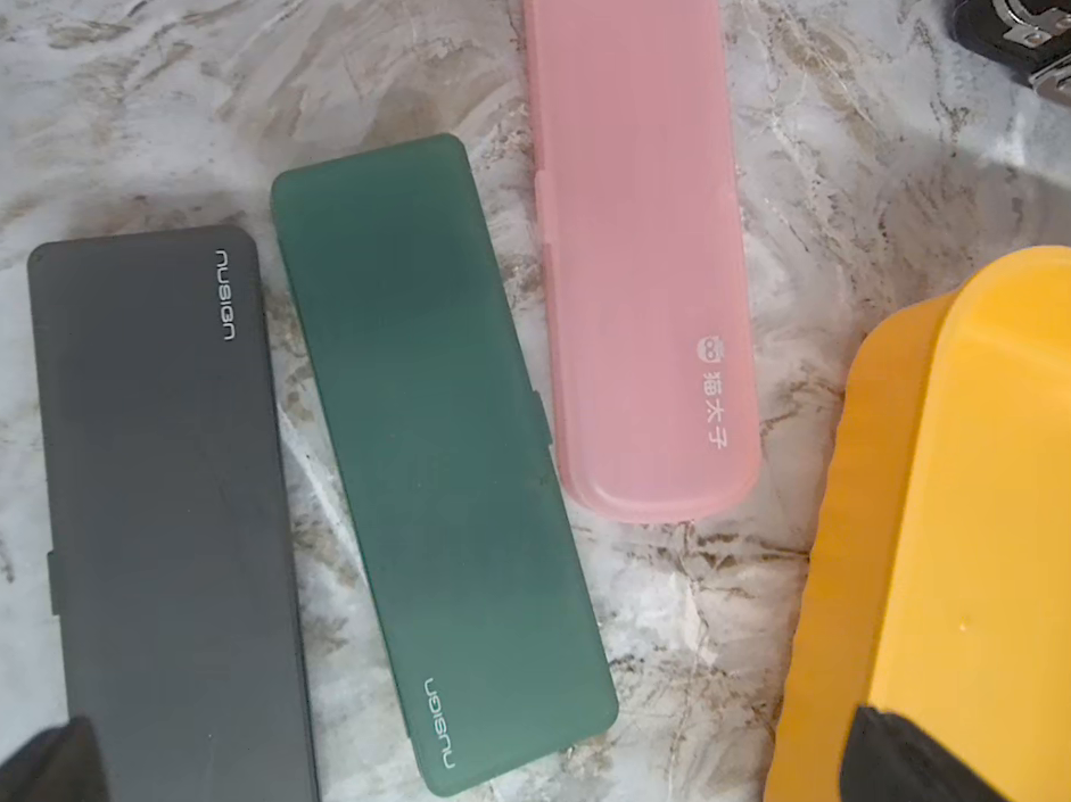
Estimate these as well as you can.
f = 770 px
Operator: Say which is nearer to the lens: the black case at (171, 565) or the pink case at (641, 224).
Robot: The black case.
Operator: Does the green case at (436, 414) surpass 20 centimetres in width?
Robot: No.
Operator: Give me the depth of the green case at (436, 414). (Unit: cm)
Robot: 25.5 centimetres.
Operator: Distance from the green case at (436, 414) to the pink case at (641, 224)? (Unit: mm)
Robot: 101 millimetres.
